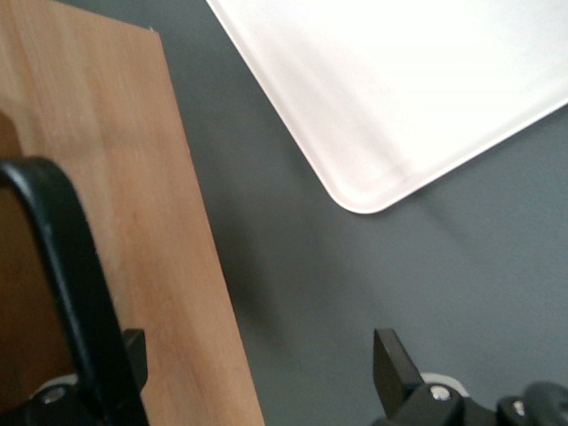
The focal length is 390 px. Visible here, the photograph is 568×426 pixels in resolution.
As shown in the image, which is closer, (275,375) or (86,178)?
(86,178)

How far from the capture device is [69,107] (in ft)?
0.501

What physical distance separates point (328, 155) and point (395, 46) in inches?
4.02

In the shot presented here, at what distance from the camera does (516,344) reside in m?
0.316

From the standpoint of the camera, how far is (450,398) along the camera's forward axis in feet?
0.310

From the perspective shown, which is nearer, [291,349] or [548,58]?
[548,58]

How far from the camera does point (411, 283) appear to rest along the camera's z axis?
0.340m

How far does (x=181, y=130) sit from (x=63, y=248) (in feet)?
0.404

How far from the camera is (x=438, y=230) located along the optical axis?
1.055 ft

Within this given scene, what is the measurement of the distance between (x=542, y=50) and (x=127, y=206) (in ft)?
0.945

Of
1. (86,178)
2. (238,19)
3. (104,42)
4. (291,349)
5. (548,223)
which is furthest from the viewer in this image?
(291,349)

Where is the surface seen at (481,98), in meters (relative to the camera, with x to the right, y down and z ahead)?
(0.147, -0.086, 0.287)

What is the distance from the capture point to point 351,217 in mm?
349

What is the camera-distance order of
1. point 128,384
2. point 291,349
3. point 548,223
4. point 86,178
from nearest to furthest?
1. point 128,384
2. point 86,178
3. point 548,223
4. point 291,349

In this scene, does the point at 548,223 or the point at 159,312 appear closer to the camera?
the point at 159,312

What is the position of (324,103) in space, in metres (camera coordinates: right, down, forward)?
(0.035, -0.095, 0.334)

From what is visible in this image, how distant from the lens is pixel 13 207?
127 mm

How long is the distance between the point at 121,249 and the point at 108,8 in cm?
36.2

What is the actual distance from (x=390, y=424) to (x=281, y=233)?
305 mm

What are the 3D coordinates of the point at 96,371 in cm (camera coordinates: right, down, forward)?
(-5.0, 4.2, 10.3)

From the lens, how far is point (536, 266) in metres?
0.298

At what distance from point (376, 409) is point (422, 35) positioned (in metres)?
0.340

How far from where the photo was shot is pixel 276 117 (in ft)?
1.169
